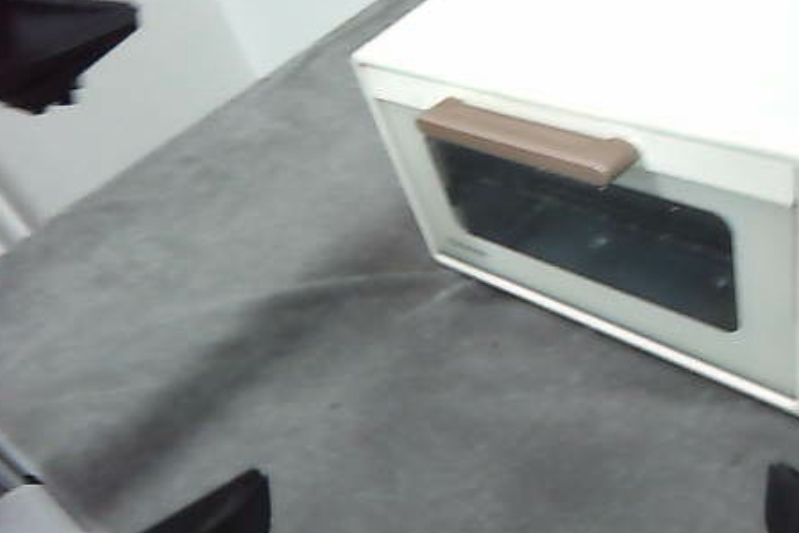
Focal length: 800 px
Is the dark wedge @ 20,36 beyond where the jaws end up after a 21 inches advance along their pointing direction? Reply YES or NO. NO
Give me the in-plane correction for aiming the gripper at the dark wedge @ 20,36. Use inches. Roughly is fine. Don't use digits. Ten inches left, two inches up
